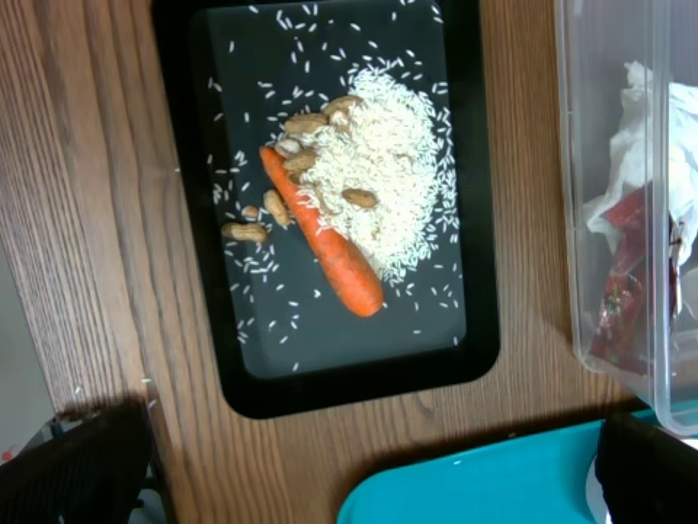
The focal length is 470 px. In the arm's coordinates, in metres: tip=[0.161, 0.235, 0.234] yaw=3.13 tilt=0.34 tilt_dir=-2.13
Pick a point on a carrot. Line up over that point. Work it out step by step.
Carrot: at (352, 278)
Going straight down, the gripper lands at: (311, 256)
Error right in the picture ≈ 0.025 m
Error up in the picture ≈ -0.013 m
Picture right, in the arm's axes = (cos(yaw), sin(yaw)) = (cos(3.13), sin(3.13)) = (-1.000, 0.012)
Picture up, in the arm's axes = (-sin(yaw), cos(yaw)) = (-0.012, -1.000)
Move = error right × picture right + error up × picture up = 0.025 × (-1.000, 0.012) + (-0.013) × (-0.012, -1.000) = (-0.025, 0.013) m
Goal = tip + move = (0.161, 0.235) + (-0.025, 0.013) = (0.136, 0.248) m
Length of the move = √((-0.025)² + 0.013²) = 0.028 m
Lined up to begin with (within 0.02 m)? 0.028 ≥ 0.02, so no
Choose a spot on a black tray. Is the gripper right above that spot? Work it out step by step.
Black tray: at (349, 358)
Going straight down, the gripper lands at: (311, 256)
Error right in the picture ≈ 0.027 m
Error up in the picture ≈ -0.077 m
Picture right, in the arm's axes = (cos(yaw), sin(yaw)) = (cos(3.13), sin(3.13)) = (-1.000, 0.012)
Picture up, in the arm's axes = (-sin(yaw), cos(yaw)) = (-0.012, -1.000)
Move = error right × picture right + error up × picture up = 0.027 × (-1.000, 0.012) + (-0.077) × (-0.012, -1.000) = (-0.026, 0.077) m
Goal = tip + move = (0.161, 0.235) + (-0.026, 0.077) = (0.135, 0.312) m
Length of the move = √((-0.026)² + 0.077²) = 0.081 m
Lined up (within 0.02 m)? 0.081 ≥ 0.02, so no
